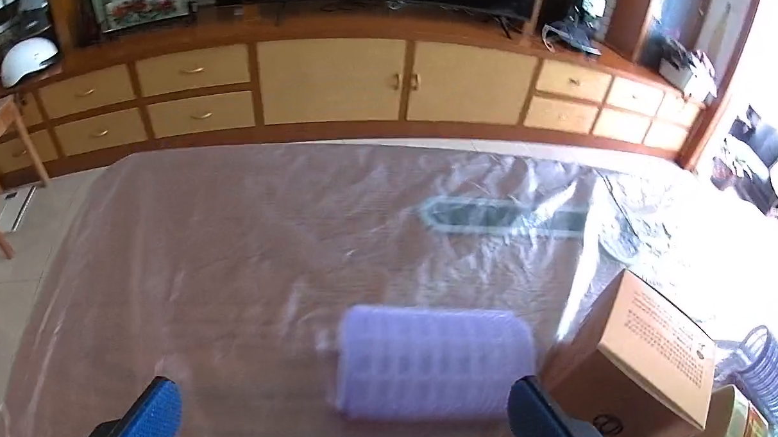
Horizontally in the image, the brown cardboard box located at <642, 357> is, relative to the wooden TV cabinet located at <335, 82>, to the right.
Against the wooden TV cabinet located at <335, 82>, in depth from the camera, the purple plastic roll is closer.
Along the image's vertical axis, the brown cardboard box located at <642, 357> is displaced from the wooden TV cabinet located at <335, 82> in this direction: down.
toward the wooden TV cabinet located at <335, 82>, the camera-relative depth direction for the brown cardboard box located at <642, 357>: farther
